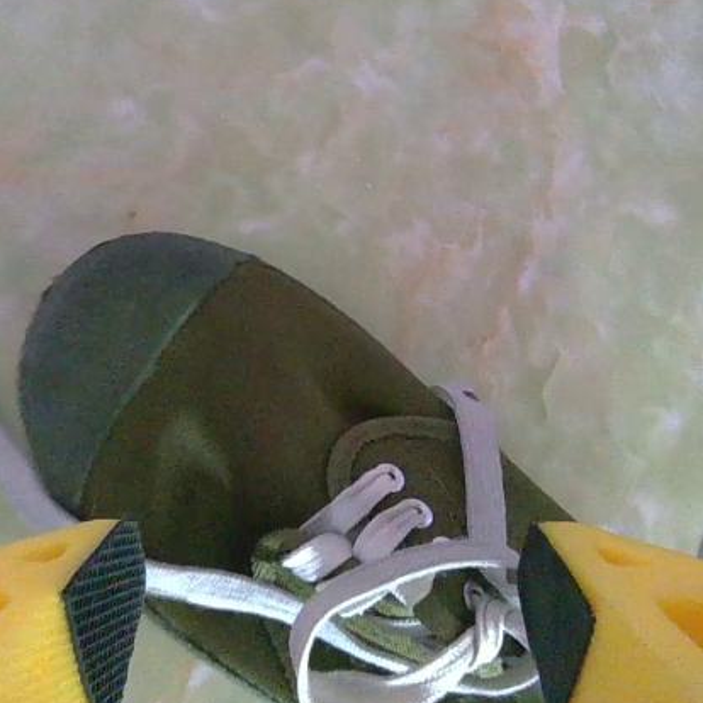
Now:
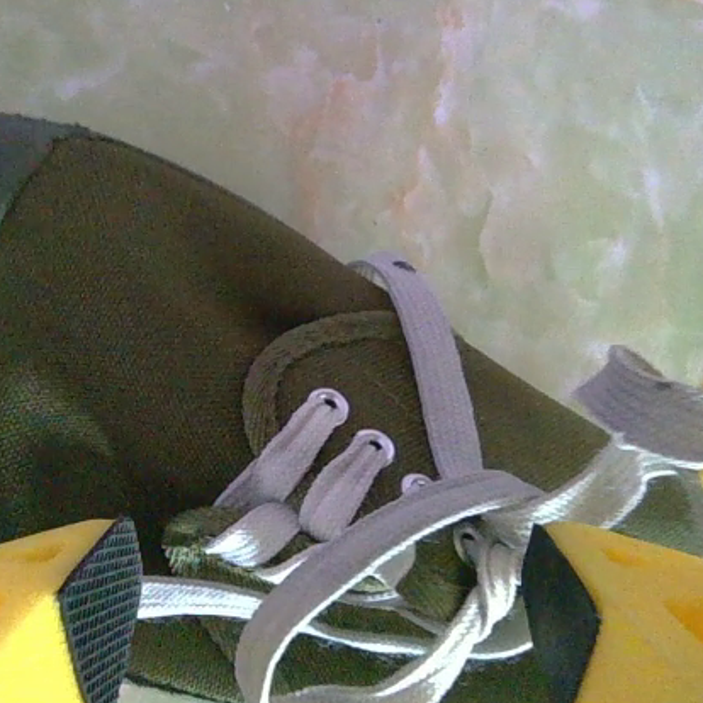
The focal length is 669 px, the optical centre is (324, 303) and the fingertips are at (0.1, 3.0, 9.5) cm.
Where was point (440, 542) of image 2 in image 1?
[452, 584]
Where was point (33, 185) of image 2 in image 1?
[218, 290]
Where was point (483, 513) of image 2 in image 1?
[486, 569]
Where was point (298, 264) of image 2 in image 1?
[387, 374]
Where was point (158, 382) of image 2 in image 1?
[272, 438]
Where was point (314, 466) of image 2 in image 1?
[371, 513]
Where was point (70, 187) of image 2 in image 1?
[242, 295]
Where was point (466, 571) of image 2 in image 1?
[468, 614]
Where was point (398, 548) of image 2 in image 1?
[417, 574]
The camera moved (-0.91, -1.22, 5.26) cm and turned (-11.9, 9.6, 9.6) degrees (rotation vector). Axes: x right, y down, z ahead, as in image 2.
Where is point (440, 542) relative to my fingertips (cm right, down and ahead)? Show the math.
Same point in image 1: (452, 584)
Lens distortion: small
Corrected for the turn = (452, 584) rotated by (11.9, -9.6, -9.6) degrees = (365, 414)
Disparity in y = 414 - 542 = -128 px
Pixels from centre = 414 - 303 = 111 px
Depth = (focal length * move down - pixels from centre * move ahead) / disparity = (669 * (-1.22) - 111 * 5.26) / (-128) = (-816.18 - 583.86) / (-128) = -1400.04 / (-128) = 10.9 cm
Right of the camera = (x - centre x) * depth / focal length = (440 - 324) * 10.9 / 669 = 1.9 cm
Down from the camera = (y - centre y) * depth / focal length = (542 - 303) * 10.9 / 669 = 3.9 cm
From the fingertips = (right, down, depth) - fingertips = (1.9, 3.9, 10.9) - (0.1, 3.0, 9.5) = (1.8, 0.9, 1.4) cm
Would the fingertips close on that exact spot? maybe
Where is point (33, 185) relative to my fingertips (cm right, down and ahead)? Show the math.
Same point in image 1: (218, 290)
Lens distortion: small
Corrected for the turn = (218, 290) rotated by (11.9, -9.6, -9.6) degrees = (82, 174)
Disparity in x = 82 - 33 = 49 px
Pixels from centre = 82 - 324 = -242 px
Depth = (focal length * move right - pixels from centre * move ahead) / disparity = (669 * (-0.91) - (-242) * 5.26) / 49 = (-608.79 - (-1272.92)) / 49 = 664.13 / 49 = 13.6 cm
Right of the camera = (x - centre x) * depth / focal length = (33 - 324) * 13.6 / 669 = -5.9 cm
Down from the camera = (y - centre y) * depth / focal length = (185 - 303) * 13.6 / 669 = -2.4 cm
From the fingertips = (right, down, depth) - fingertips = (-5.9, -2.4, 13.6) - (0.1, 3.0, 9.5) = (-6.0, -5.4, 4.1) cm
Would the fingertips close on that exact spot? no
